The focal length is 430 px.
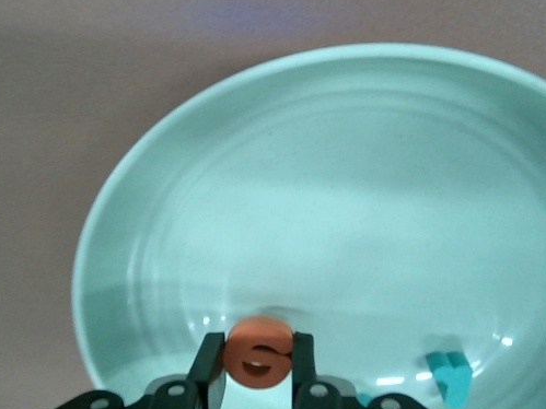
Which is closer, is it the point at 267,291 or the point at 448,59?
the point at 448,59

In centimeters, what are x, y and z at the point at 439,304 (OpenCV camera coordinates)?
(6.4, 3.8, 15.9)

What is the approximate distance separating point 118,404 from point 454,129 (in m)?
0.125

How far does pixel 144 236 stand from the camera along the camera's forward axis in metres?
0.152

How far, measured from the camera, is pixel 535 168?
0.430 ft

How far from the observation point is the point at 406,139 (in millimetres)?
134

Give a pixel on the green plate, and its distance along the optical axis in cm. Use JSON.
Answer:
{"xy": [373, 161], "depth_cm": 13.9}

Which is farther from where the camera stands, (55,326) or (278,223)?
(55,326)

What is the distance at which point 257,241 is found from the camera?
15.6 cm

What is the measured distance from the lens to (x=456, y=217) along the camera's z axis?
14.4 centimetres

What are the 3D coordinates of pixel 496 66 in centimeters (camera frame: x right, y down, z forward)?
(5.4, -3.4, 10.0)

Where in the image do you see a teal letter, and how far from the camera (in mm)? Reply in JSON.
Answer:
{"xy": [450, 376], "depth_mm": 165}

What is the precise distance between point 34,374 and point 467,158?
20.8 centimetres

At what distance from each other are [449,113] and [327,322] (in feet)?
0.298

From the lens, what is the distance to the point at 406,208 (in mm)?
145

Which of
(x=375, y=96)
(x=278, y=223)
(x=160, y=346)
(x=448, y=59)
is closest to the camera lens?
(x=448, y=59)

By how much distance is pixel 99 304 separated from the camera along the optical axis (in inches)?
6.02

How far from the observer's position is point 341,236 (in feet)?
0.498

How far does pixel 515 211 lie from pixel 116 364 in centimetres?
15.7
